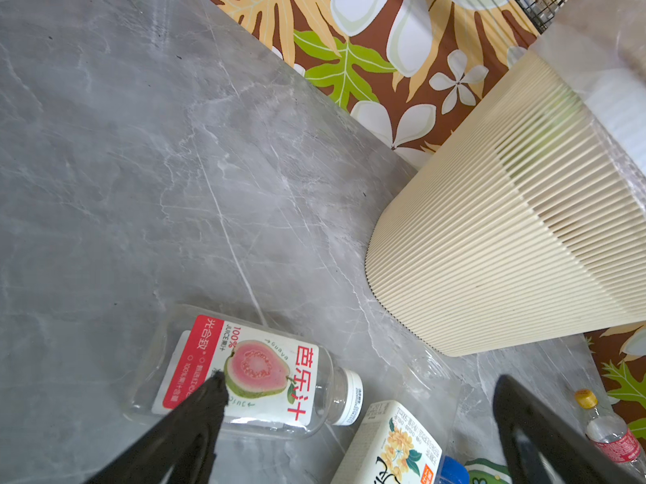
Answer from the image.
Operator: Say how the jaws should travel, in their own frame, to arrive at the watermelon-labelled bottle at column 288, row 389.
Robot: 0.048 meters to the left; 0.084 meters down; 0.062 meters forward
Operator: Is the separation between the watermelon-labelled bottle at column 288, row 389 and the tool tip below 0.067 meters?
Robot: Nope
